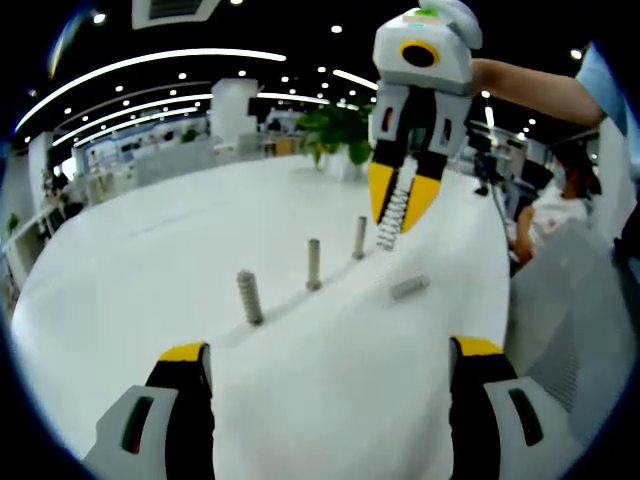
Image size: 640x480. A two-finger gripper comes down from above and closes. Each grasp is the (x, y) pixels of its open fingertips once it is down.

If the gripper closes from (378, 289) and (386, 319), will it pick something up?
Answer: No

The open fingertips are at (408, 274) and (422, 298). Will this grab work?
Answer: Yes

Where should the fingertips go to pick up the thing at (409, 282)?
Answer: [[402, 279], [419, 296]]

